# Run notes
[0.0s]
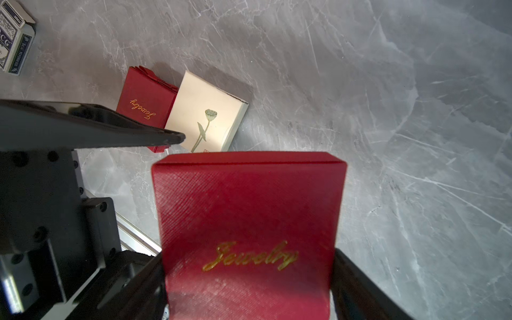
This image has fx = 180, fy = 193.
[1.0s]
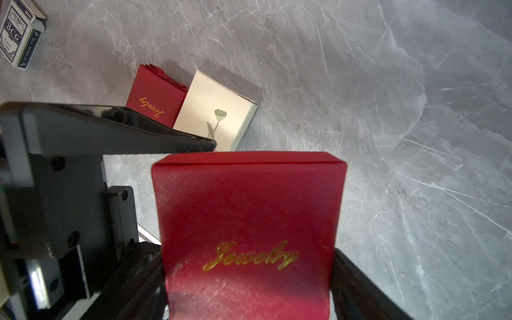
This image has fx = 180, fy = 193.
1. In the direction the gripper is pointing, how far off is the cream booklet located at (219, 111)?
I'd say 16.8 cm.
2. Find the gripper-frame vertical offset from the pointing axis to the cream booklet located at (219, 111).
Go 3.3 cm up.
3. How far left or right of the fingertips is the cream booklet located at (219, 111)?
Around 4.2 cm to the left.
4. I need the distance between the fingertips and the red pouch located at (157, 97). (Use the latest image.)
Distance is 24.2 cm.
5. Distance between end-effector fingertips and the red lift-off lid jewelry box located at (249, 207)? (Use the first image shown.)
Approximately 3.6 cm.
